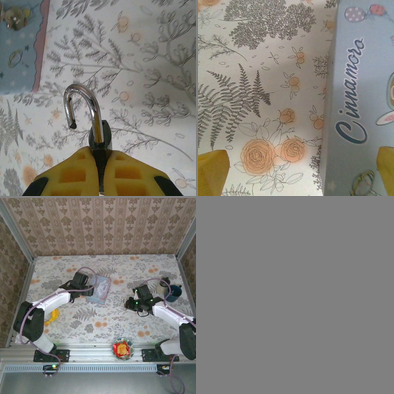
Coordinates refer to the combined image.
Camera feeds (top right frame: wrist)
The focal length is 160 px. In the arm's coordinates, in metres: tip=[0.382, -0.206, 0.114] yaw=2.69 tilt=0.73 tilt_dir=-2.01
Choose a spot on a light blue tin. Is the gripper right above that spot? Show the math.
Light blue tin: at (371, 81)
Spot straight below the gripper: (303, 149)
Gap right in the picture ≈ 0.054 m
Gap up in the picture ≈ 0.052 m
Picture right, in the arm's axes = (cos(yaw), sin(yaw)) = (cos(2.69), sin(2.69)) = (-0.900, 0.436)
Picture up, in the arm's axes = (-sin(yaw), cos(yaw)) = (-0.436, -0.900)
Move = gap right × picture right + gap up × picture up = 0.054 × (-0.900, 0.436) + 0.052 × (-0.436, -0.900) = (-0.071, -0.023) m
New position = tip + move = (0.382, -0.206) + (-0.071, -0.023) = (0.311, -0.229) m
Distance to move = √((-0.071)² + (-0.023)²) = 0.075 m
Lined up (within 0.02 m)? 0.075 ≥ 0.02, so no
